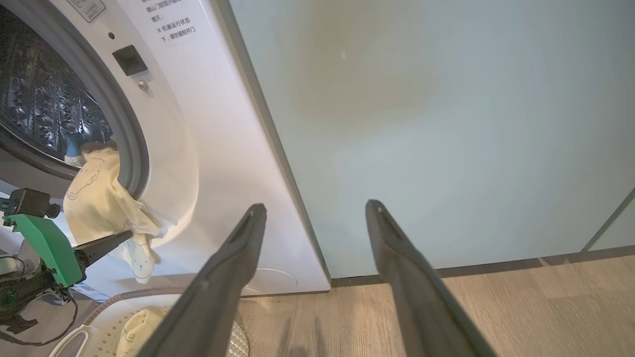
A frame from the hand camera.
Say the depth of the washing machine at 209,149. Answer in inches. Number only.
9.9

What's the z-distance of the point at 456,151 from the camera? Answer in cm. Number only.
24.9

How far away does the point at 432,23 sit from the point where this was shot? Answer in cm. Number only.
17.2

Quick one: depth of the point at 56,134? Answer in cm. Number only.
35.9

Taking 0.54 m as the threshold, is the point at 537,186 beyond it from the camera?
No.

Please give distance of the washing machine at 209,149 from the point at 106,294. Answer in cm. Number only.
56.5

